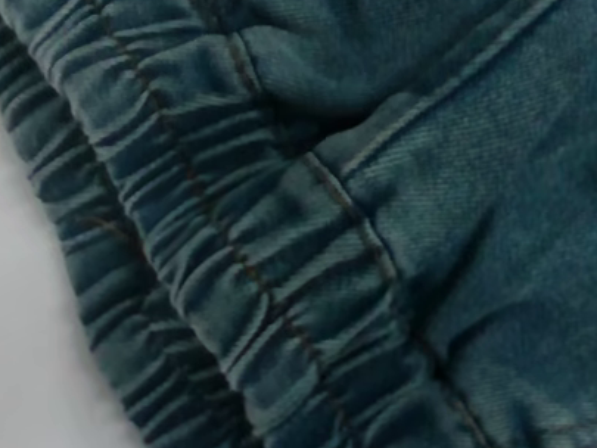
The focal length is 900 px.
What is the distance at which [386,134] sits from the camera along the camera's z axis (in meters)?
0.205

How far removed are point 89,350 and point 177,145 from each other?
0.172 ft

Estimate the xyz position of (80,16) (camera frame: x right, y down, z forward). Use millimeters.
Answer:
(-50, -48, 206)

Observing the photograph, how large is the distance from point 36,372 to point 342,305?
0.074 meters

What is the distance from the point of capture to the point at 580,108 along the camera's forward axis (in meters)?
0.213

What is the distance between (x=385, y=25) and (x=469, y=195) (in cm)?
4.5

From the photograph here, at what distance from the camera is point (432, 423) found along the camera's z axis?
7.89 inches

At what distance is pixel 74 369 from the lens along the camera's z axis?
20.7 centimetres

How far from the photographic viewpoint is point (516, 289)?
211 millimetres

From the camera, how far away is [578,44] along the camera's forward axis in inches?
8.41

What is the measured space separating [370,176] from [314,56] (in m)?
0.033

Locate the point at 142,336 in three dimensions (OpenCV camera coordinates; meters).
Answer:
(-0.036, 0.026, 0.204)

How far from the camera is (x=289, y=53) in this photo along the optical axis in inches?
8.35

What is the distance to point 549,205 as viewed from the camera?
0.705 feet

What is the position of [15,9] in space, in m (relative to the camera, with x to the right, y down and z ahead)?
(-0.066, -0.050, 0.206)

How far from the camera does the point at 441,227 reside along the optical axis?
0.674 ft
